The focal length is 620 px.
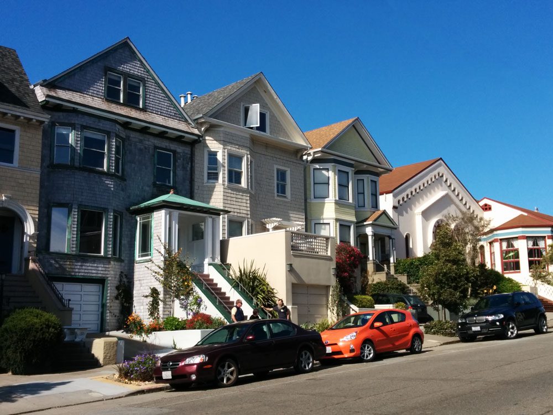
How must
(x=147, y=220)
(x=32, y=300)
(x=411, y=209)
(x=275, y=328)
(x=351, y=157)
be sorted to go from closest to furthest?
(x=275, y=328)
(x=32, y=300)
(x=147, y=220)
(x=351, y=157)
(x=411, y=209)

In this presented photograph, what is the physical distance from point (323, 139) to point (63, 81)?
565 inches

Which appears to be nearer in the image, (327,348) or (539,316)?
(327,348)

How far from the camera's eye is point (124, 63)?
2533 cm

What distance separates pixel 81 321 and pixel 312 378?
1172cm

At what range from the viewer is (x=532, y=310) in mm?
22562

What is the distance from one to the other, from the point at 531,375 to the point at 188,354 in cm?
701

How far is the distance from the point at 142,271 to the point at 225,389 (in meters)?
11.5

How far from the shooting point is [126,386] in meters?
14.1

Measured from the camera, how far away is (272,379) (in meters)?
14.3

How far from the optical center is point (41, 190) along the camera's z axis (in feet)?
72.9

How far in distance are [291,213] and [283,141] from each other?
138 inches

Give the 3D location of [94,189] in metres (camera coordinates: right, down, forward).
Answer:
(-6.76, -0.67, 23.19)

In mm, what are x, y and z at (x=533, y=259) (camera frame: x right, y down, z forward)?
(16903, 3431, 40906)

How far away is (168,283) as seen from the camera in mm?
22500

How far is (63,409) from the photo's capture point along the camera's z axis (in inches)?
476

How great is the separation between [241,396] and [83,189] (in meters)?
13.5

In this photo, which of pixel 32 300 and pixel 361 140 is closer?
pixel 32 300

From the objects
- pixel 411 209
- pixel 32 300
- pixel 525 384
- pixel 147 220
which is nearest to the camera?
pixel 525 384

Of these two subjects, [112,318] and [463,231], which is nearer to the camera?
[112,318]

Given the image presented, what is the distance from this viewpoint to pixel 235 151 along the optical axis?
2761 cm

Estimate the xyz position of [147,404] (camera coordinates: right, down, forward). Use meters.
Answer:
(-2.45, 3.75, 11.84)

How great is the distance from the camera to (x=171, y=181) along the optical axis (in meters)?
26.1
